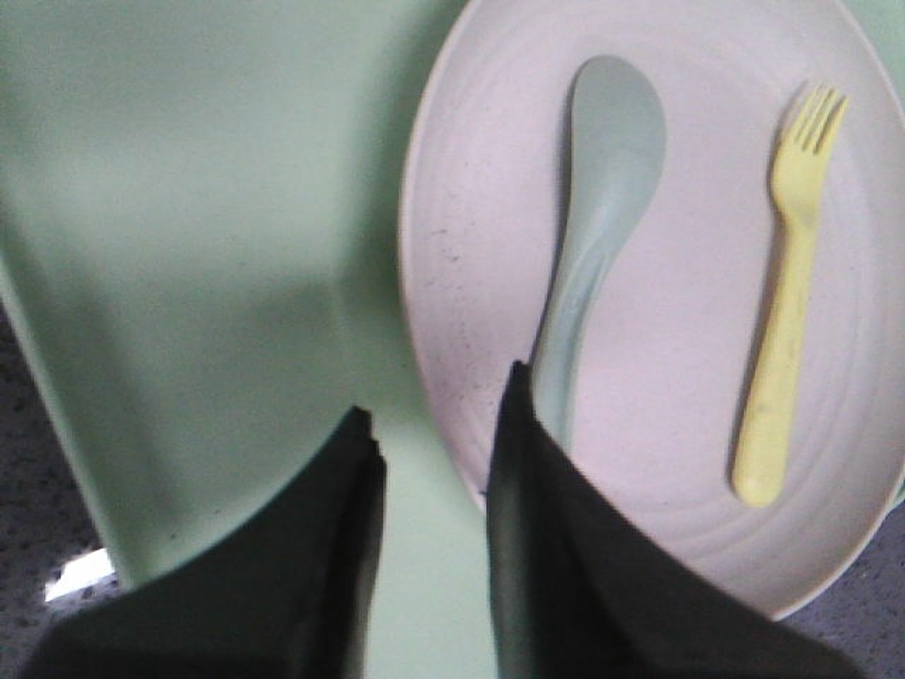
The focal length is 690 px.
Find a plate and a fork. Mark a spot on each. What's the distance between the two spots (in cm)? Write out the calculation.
Plate: at (673, 318), depth ≈ 23.8 cm
Fork: at (806, 142), depth ≈ 26.5 cm
Difference across the image ≈ 8.8 cm
Depth difference = 26.5 - 23.8 = 2.7 cm
Total distance = √(difference across the image² + depth difference²) = √(8.8² + 2.7²) = 9.2 cm
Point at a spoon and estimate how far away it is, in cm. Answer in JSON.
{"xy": [617, 112], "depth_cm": 20.7}
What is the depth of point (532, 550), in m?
0.097
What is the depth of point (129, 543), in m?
0.159
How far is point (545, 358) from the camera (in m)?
0.204
